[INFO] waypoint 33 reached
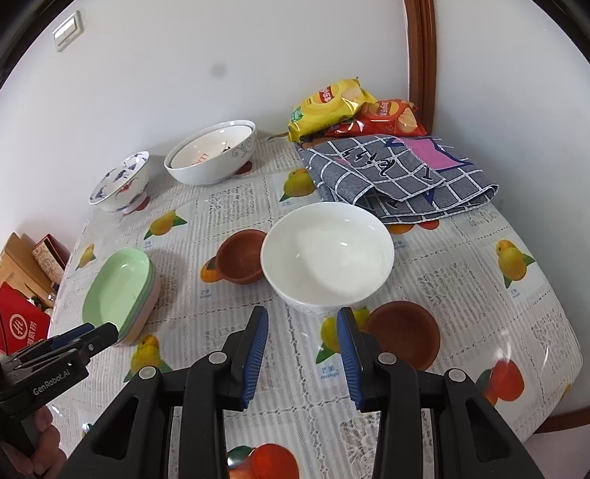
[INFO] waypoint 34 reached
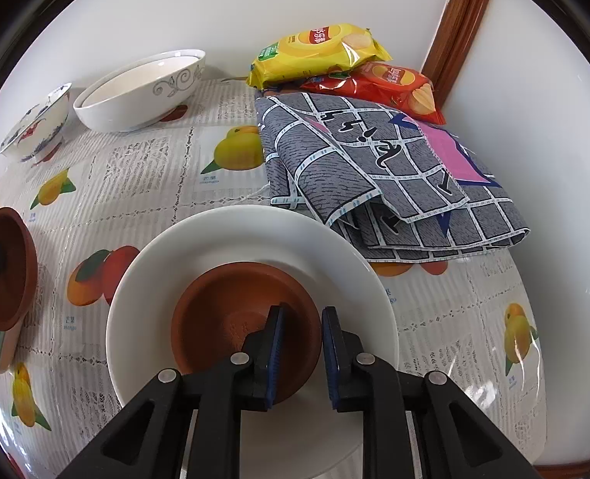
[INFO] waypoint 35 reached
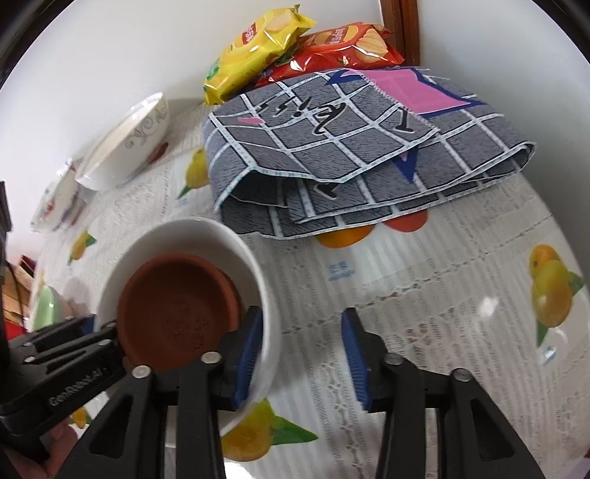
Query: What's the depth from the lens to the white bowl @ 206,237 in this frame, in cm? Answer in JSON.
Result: {"estimate_cm": 13.1}
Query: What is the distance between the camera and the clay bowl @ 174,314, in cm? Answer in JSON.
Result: {"estimate_cm": 11.9}
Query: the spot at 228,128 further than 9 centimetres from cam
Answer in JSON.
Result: {"estimate": true}
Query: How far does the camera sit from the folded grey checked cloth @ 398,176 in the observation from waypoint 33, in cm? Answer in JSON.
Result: {"estimate_cm": 31.7}
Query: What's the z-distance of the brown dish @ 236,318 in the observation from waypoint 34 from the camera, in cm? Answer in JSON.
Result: {"estimate_cm": 11.7}
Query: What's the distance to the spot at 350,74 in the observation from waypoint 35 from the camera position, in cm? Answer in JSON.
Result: {"estimate_cm": 18.4}
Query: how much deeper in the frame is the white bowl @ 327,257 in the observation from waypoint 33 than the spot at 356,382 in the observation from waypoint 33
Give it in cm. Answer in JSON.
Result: {"estimate_cm": 18.8}
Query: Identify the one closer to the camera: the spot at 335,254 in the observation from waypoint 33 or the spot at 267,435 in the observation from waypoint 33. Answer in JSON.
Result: {"estimate": "spot at 267,435 in the observation from waypoint 33"}
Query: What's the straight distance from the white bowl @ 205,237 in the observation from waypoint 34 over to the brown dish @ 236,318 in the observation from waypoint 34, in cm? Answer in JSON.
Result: {"estimate_cm": 4.5}
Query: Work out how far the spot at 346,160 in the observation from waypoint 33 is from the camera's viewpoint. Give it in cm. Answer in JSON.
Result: {"estimate_cm": 34.4}
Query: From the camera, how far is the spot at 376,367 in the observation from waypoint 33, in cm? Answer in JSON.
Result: {"estimate_cm": 6.9}
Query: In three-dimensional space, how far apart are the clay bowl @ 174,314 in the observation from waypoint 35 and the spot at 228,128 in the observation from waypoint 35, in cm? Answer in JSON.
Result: {"estimate_cm": 13.6}
